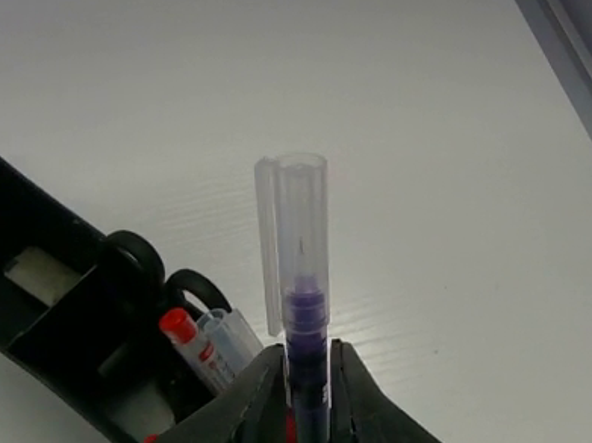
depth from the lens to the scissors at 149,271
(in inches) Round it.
8 in
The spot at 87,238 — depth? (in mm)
224 mm
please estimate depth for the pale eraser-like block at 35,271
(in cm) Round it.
29 cm
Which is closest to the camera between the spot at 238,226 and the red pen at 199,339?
the red pen at 199,339
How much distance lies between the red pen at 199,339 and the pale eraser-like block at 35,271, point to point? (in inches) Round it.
6 in
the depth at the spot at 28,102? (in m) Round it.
0.37 m
